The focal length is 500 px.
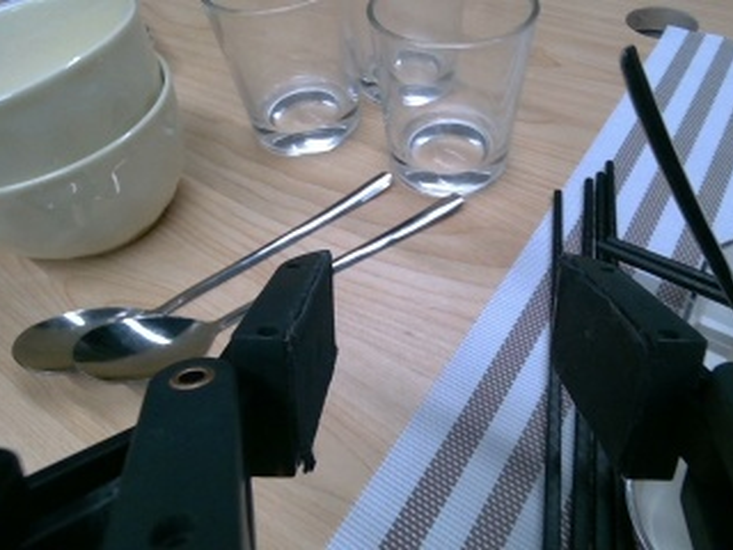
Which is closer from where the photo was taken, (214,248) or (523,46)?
(523,46)

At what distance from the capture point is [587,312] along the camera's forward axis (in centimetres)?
8.5

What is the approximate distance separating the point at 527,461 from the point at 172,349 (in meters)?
0.143

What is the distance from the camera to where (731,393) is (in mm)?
62

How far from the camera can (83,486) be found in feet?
0.216

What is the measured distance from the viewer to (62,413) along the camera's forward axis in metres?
0.207

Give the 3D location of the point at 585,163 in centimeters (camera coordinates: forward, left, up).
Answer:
(26.1, -11.9, 6.0)

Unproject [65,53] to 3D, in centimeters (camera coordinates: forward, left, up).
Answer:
(25.8, 14.9, 11.0)

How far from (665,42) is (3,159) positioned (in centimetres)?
38.3

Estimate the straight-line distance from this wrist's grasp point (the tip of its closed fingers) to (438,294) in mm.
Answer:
111

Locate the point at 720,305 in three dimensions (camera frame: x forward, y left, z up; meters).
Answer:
(0.194, -0.147, -0.013)

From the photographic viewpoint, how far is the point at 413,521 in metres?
0.165

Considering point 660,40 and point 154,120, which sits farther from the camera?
point 660,40

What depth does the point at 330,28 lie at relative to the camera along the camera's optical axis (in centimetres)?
24.0

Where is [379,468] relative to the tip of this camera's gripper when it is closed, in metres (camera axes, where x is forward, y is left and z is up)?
(0.066, 0.013, -0.063)

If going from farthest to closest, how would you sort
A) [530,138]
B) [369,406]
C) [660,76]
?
1. [660,76]
2. [530,138]
3. [369,406]

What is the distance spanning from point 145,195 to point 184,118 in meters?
0.113

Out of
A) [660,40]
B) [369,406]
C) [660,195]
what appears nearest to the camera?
[369,406]

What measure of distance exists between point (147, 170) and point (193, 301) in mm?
61

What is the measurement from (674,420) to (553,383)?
12.0cm

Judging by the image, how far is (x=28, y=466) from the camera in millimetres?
195

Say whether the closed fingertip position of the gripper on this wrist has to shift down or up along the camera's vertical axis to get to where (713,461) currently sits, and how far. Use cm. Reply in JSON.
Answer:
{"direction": "down", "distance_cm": 1.9}

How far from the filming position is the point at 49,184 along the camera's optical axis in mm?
199

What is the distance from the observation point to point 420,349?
0.674 feet

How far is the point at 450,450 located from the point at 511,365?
0.042m

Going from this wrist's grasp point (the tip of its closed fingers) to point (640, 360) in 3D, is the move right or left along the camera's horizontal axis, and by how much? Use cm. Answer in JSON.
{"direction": "right", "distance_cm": 2.2}

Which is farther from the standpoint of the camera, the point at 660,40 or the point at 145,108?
the point at 660,40
